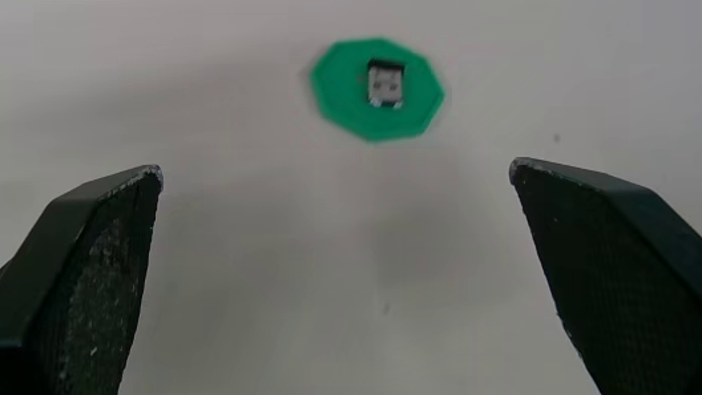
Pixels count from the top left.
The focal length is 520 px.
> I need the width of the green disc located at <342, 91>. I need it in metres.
About 0.049 metres
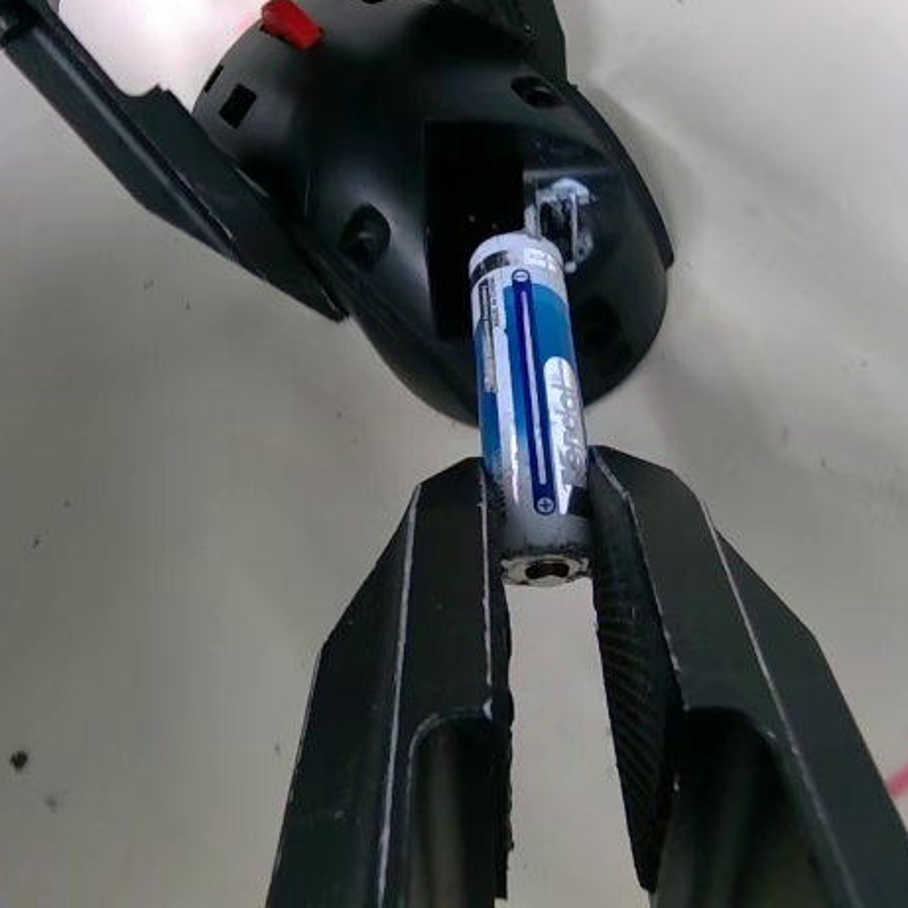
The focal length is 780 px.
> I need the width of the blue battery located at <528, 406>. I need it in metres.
About 0.013 metres
